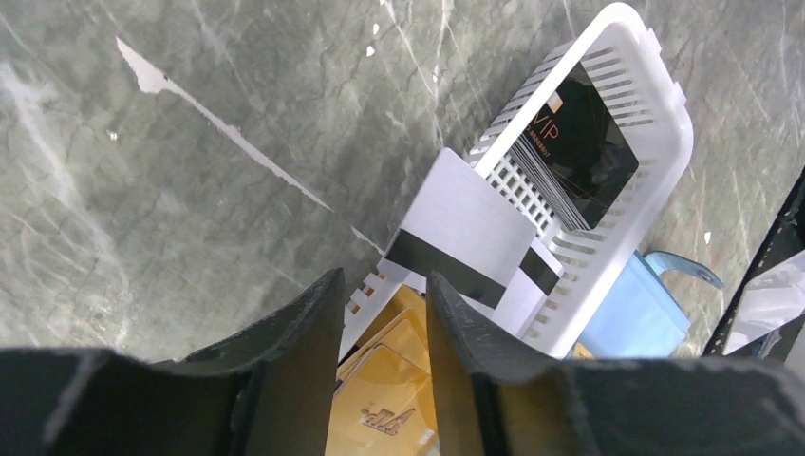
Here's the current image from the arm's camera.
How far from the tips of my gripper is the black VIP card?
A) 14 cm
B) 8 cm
A
